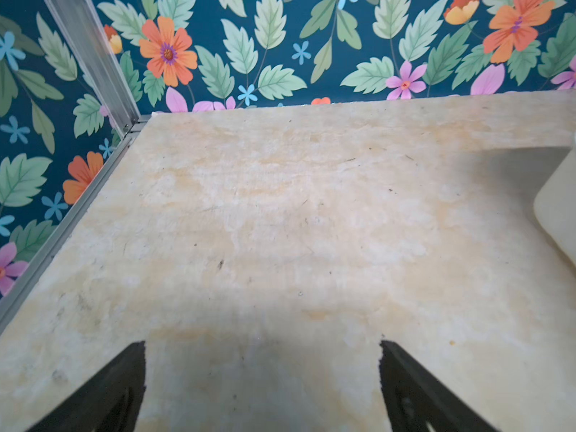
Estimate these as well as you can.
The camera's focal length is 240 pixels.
closest to cam between the surface at column 372, row 134 and the surface at column 478, row 91?
the surface at column 372, row 134
closest to cam between the surface at column 501, row 159 and the surface at column 331, row 342?
the surface at column 331, row 342
closest to cam between the surface at column 274, row 395 and the surface at column 476, row 26?
the surface at column 274, row 395
Guess how far the surface at column 358, row 130 is from the lens. (Unit: centimeters) Roughly is fine.
33 cm
The surface at column 476, row 26 is how far from the surface at column 501, row 159? (Unit: centimeters) Roughly is fine.
20 cm
Straight-line distance, the surface at column 372, row 134 to the surface at column 478, row 91? (Unit: centimeters) Roughly is fine.
22 cm
How far is the surface at column 274, row 395 away from the surface at column 358, row 130? (Unit: centimeters) Roughly is fine.
30 cm
